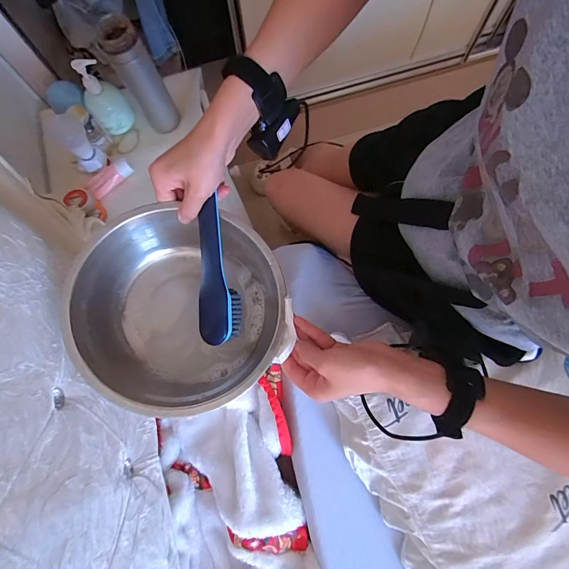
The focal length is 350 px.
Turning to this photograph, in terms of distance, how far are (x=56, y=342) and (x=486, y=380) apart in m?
0.436

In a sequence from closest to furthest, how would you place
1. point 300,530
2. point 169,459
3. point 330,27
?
point 330,27 < point 300,530 < point 169,459

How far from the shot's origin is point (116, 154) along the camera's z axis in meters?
0.732

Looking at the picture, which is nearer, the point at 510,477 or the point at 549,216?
the point at 549,216

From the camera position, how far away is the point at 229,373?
0.401m

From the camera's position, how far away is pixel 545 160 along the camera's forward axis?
0.217 m

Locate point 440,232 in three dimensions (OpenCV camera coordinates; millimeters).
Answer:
(177, -59, 395)

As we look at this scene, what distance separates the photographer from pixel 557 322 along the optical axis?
22.7 cm

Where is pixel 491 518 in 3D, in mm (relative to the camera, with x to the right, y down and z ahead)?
(245, 277, 412)

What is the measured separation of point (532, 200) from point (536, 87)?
6.6 cm

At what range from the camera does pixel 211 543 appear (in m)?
0.524

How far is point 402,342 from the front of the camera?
50.6cm

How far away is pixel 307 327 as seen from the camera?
1.245 feet

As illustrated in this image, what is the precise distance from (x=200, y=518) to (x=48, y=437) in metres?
0.314

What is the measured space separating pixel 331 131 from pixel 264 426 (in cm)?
113.6

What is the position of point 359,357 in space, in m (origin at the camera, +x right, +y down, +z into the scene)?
(0.071, 0.069, 0.331)

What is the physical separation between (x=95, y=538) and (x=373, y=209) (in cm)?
51.5

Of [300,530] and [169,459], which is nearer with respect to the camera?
[300,530]

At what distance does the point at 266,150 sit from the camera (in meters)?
0.396

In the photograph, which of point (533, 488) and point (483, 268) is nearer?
point (483, 268)

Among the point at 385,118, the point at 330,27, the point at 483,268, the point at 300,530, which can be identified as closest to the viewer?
the point at 483,268

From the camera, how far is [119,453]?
40.8cm

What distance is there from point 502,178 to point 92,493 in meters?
0.463
